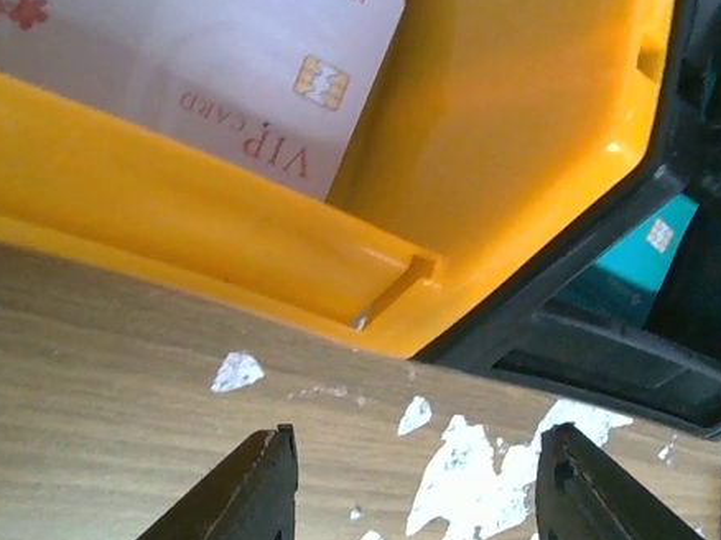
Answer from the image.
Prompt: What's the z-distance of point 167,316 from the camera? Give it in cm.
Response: It's about 14.1 centimetres away.

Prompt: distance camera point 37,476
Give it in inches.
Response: I'd estimate 5.1 inches.

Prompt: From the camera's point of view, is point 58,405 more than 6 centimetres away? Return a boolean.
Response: true

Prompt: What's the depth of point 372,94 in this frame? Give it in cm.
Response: The depth is 15.5 centimetres.

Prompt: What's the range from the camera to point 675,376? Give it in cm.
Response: 16.4 centimetres.

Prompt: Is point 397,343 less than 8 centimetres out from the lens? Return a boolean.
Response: false

